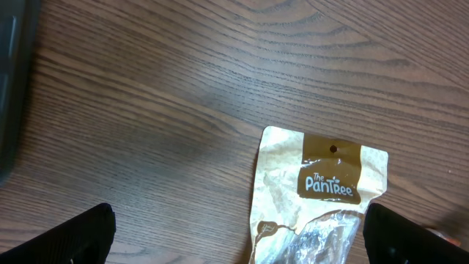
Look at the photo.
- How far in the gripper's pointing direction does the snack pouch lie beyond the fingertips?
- The snack pouch: 0.14 m.
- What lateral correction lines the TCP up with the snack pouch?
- Looks like 0.09 m to the right.
